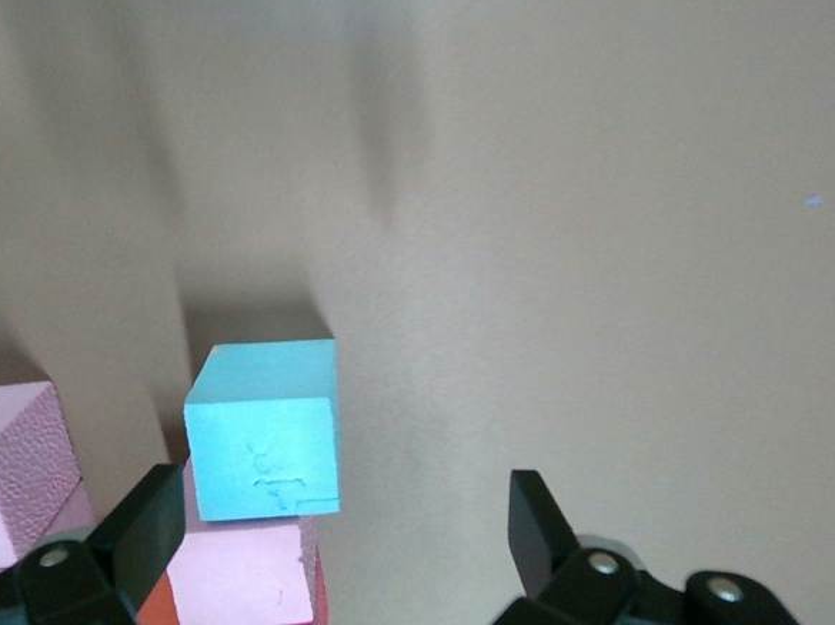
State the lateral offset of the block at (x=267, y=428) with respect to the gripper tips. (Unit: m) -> Should be 0.033 m to the left.
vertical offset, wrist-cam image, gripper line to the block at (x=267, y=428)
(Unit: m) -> Nudge it 0.006 m up.
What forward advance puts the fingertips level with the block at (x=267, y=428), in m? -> Close to 0.044 m.
